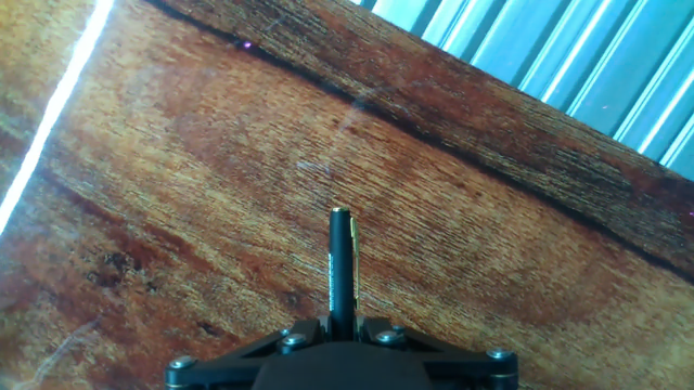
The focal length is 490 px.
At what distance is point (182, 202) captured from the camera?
371 mm

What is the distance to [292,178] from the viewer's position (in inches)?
14.36

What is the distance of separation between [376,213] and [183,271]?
156 mm

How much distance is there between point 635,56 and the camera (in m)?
0.343

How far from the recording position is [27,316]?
39.4cm

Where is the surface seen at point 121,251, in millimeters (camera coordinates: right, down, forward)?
(-177, 48, 381)

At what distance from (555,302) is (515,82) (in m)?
0.168

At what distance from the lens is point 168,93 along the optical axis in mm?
358

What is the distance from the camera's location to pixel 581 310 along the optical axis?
37.4 cm

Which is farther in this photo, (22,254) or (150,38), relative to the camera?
(22,254)

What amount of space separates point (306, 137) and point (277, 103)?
3.2 centimetres

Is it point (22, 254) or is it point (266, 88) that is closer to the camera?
point (266, 88)

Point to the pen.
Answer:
[342, 265]

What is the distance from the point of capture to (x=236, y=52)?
1.151 feet

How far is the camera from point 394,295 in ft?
1.240

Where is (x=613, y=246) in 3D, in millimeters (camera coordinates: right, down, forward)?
(194, 42, 364)

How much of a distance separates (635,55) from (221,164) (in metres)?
0.305
